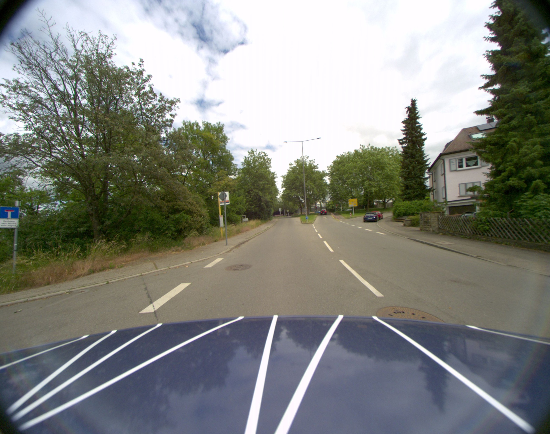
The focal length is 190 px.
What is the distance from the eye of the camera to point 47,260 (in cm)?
670

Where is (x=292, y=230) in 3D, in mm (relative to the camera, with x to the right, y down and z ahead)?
(1722, 1203, 20313)

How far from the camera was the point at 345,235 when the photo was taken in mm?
13969

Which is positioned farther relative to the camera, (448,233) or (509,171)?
(448,233)

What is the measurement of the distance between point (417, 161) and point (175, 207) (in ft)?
100

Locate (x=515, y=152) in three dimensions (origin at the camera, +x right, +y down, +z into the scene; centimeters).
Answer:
(1001, -278, 808)

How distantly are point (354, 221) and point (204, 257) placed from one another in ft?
91.8

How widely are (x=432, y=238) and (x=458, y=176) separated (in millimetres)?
16399

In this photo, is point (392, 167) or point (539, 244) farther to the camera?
point (392, 167)

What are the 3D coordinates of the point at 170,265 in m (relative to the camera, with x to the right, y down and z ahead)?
(-3.99, 1.74, 7.30)

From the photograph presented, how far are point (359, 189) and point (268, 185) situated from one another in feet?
101

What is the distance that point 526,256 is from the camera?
6224 millimetres

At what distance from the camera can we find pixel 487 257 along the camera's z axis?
652 cm

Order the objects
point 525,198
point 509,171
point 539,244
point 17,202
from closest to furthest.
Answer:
point 539,244
point 525,198
point 509,171
point 17,202

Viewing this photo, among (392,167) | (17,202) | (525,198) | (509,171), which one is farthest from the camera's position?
(392,167)

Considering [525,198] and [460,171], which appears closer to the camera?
[525,198]

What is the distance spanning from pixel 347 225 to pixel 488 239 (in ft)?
50.1

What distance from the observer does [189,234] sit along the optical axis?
11.3m

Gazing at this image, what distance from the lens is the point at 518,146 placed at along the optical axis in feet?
26.4

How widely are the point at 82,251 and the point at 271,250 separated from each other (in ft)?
26.4

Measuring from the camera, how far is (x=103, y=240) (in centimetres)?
886

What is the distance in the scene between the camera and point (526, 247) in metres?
6.75

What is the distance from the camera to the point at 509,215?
8.32 m
